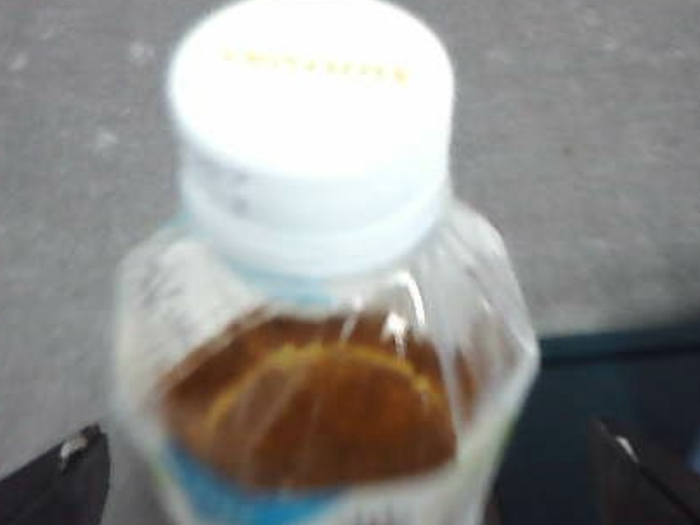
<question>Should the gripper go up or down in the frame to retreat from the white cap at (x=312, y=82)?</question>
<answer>down</answer>
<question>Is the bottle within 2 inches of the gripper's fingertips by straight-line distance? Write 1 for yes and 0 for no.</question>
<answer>1</answer>
